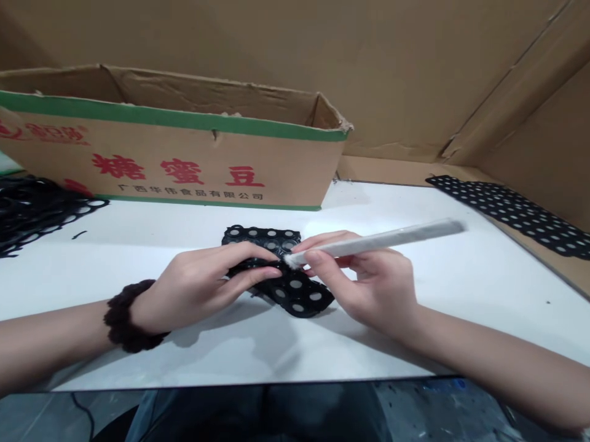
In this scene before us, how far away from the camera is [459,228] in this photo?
8.9cm

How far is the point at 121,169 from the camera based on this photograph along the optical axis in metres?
0.26

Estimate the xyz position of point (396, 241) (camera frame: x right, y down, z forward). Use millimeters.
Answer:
(56, 15, 105)

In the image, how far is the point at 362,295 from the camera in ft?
0.41

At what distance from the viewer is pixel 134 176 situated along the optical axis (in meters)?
0.27

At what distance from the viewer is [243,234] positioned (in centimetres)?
25.1

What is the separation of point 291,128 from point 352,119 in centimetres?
40.1

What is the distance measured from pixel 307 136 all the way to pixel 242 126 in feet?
0.23

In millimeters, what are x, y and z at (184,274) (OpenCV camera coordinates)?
(-69, 45, 121)

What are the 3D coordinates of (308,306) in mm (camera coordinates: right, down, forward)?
(12, 100, 167)

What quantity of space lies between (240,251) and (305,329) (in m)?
0.12

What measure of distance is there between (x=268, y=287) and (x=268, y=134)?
209 millimetres

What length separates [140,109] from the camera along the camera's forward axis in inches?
7.72

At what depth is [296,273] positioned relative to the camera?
16.2 centimetres

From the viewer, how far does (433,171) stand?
0.53 metres

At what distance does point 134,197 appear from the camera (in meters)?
0.32

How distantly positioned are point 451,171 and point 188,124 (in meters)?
0.65
